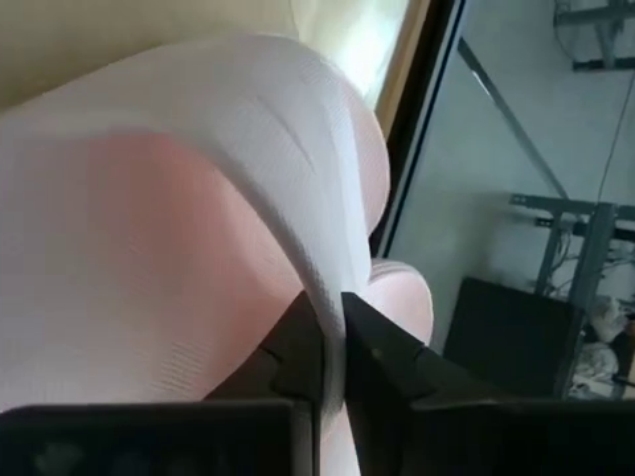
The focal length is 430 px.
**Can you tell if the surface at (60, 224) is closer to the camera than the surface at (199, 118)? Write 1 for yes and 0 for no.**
0

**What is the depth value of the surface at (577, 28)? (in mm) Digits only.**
2943

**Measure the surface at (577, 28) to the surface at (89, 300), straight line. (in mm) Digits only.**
3641

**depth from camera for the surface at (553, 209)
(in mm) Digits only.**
2848

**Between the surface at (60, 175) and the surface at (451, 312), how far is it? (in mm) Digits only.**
2604

